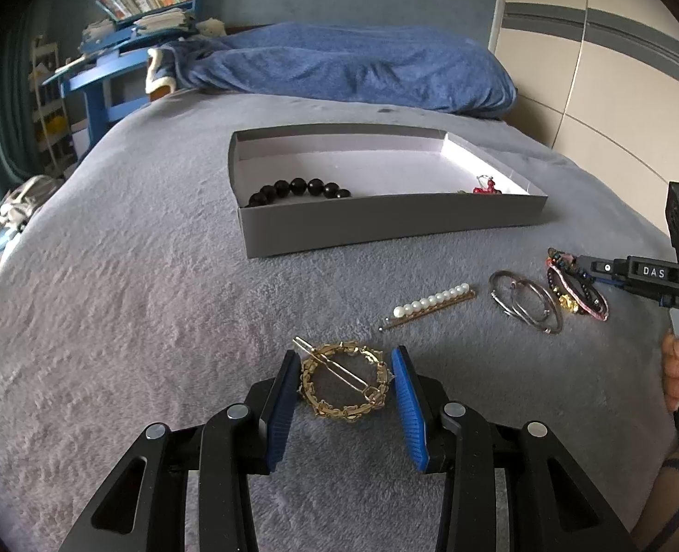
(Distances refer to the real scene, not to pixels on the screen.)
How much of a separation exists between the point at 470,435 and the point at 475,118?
1096 mm

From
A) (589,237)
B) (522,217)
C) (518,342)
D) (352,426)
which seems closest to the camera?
(352,426)

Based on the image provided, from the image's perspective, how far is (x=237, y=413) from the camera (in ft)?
0.24

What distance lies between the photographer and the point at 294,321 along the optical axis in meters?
0.14

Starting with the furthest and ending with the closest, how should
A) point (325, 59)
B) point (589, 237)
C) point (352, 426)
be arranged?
point (325, 59) → point (589, 237) → point (352, 426)

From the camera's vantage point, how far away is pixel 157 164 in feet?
0.93

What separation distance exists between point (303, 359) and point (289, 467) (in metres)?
0.05

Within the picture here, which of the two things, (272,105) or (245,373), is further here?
(272,105)

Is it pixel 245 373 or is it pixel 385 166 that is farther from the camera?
pixel 385 166

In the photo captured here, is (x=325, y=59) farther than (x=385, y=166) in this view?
Yes

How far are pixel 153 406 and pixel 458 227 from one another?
0.756 feet

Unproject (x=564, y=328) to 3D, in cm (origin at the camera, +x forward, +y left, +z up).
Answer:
(14.5, -15.1, -3.4)

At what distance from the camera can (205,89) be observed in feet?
2.37

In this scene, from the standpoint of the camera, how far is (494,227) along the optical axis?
0.23 m

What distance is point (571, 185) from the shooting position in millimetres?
427

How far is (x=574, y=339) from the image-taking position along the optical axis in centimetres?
13.9

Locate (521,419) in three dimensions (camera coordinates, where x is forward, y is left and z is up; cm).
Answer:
(10.2, -8.6, -6.7)

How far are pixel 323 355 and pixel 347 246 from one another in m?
0.09

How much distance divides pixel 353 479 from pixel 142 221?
0.23 meters

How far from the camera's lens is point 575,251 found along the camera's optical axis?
0.23 metres

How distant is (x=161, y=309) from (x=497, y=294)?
0.664ft

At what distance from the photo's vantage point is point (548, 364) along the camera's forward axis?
125 mm

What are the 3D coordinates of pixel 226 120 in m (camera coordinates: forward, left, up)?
(0.456, 0.217, 0.299)
